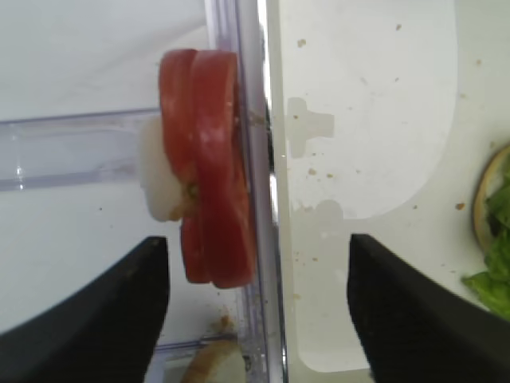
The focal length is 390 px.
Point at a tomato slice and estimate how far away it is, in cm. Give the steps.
Location: (224, 207)
Opposite edges: (209, 51), (232, 286)
Size in the image = √((232 - 209)² + (286 - 51)²) = 236 px
Actual size ≈ 8.4 cm
Depth = focal length × actual size / size in the image = 390 × 8.4 / 236 = 13.9 cm
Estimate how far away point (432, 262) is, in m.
0.219
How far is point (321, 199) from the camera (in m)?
0.206
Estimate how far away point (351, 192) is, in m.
0.205
